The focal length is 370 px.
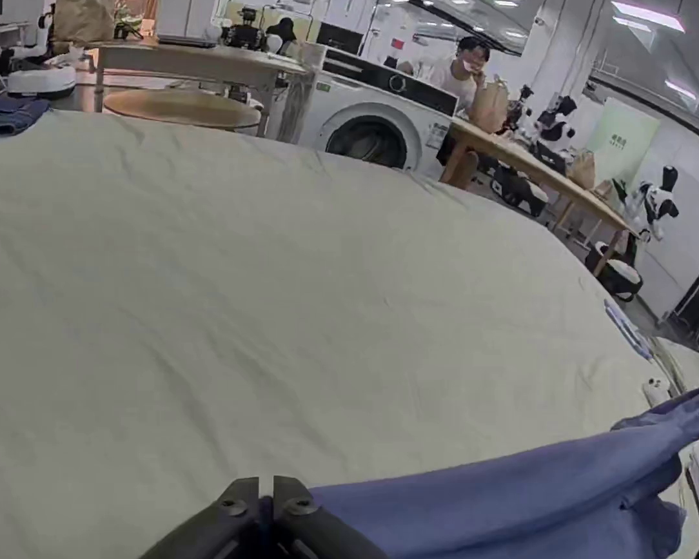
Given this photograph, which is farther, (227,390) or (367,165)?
(367,165)

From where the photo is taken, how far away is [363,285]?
0.48 metres

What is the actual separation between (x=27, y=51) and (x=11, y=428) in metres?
3.81

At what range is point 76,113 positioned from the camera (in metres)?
0.69

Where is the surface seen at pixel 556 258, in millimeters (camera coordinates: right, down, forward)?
(642, -76, 1045)

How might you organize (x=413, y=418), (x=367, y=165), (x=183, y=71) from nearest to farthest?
(x=413, y=418)
(x=367, y=165)
(x=183, y=71)

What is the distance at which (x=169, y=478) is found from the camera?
19.8 centimetres

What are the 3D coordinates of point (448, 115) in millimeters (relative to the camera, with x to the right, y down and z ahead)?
(434, -675, 1426)

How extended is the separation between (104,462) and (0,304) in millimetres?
194

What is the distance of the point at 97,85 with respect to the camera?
3.965 feet

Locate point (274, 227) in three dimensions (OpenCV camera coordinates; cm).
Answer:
(-10.4, -7.4, 51.2)

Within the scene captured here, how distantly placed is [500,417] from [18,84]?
4037 millimetres

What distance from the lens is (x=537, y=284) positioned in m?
0.78

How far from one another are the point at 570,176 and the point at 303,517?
284.4 cm

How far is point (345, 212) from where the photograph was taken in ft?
2.15

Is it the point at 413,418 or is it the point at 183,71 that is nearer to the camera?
the point at 413,418

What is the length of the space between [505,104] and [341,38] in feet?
18.48

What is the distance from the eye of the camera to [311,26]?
5871mm

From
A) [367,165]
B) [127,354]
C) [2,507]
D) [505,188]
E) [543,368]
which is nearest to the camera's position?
[2,507]

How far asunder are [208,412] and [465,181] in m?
2.52

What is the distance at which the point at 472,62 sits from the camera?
6.576ft

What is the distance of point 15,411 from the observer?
0.17 meters

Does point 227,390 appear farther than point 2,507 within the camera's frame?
Yes
